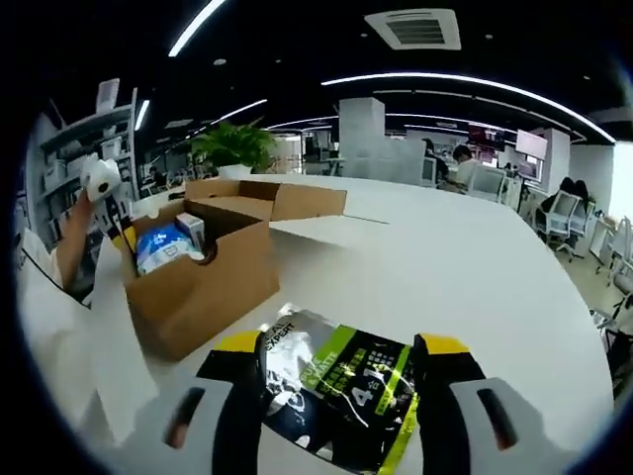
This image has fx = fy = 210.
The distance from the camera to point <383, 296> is 27 centimetres.
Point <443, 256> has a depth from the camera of 36 centimetres.
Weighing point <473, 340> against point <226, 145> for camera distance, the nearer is point <473, 340>.
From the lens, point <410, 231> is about 47 centimetres away.
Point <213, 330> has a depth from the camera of 19 centimetres.
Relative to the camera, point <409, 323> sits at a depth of 22 centimetres.
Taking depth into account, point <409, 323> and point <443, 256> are 20 centimetres apart.
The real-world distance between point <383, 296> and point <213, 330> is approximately 22 centimetres.
